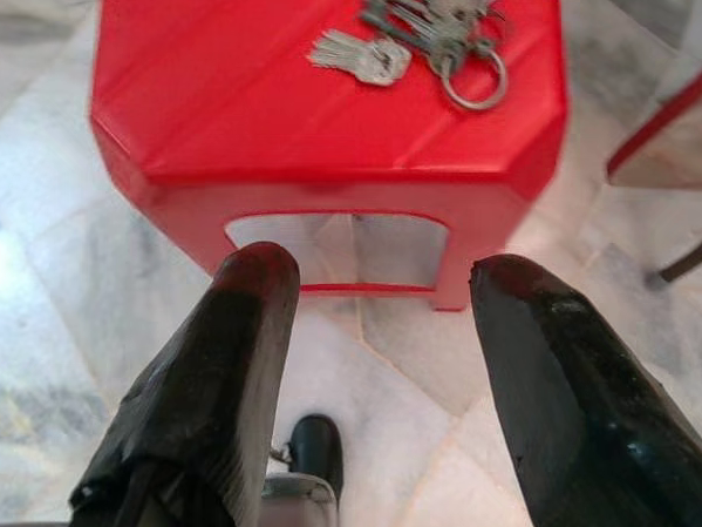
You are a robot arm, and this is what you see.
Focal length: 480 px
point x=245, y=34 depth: 0.263 m
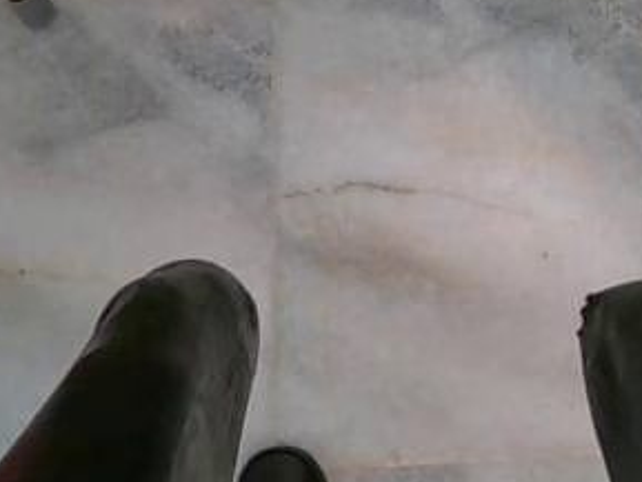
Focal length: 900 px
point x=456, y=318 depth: 0.657 m
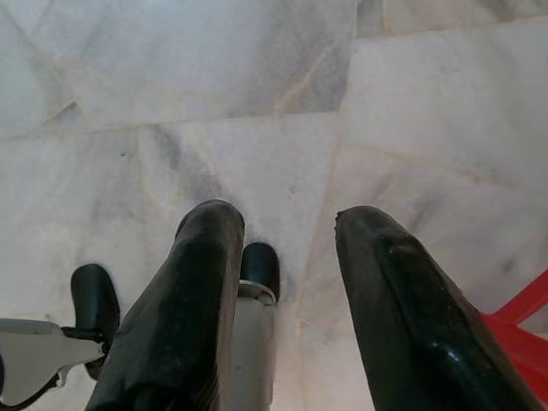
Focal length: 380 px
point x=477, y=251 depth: 0.646 m
